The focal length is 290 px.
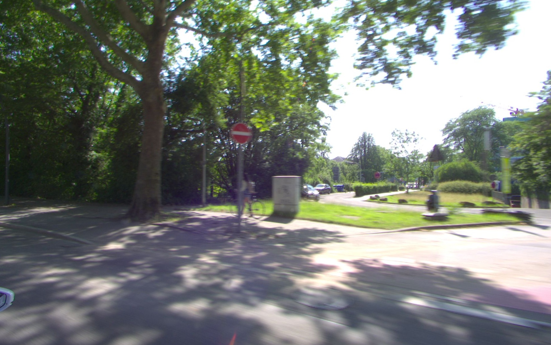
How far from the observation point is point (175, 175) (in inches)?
688

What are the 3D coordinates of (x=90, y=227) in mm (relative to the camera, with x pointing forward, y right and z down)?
(9019, -5775, 1633)

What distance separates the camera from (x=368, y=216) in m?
11.2

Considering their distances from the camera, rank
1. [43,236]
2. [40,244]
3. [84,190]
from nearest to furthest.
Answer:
1. [40,244]
2. [43,236]
3. [84,190]

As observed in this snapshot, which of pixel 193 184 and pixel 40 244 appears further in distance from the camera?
pixel 193 184

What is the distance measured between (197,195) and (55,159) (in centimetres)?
1359

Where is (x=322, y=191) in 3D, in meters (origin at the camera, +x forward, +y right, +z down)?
(44.36, 7.12, 2.77)

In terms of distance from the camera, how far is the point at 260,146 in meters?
21.5

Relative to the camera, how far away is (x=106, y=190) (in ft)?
58.6

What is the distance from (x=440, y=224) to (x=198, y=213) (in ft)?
29.1

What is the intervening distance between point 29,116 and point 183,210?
59.6 feet

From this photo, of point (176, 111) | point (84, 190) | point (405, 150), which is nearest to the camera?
point (176, 111)

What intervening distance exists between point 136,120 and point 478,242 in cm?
1633

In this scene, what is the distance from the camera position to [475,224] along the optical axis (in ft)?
33.3

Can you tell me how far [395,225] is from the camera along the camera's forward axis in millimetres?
9760

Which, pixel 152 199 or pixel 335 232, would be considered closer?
pixel 335 232

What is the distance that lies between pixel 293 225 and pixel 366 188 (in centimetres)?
3411

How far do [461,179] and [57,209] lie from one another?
5954 centimetres

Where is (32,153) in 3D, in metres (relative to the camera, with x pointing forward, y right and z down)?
(22.26, -18.62, -1.43)

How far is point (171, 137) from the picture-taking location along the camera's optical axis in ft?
57.2

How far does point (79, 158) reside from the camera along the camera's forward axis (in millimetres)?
19633

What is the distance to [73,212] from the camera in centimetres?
1252

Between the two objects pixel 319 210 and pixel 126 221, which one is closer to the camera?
pixel 126 221
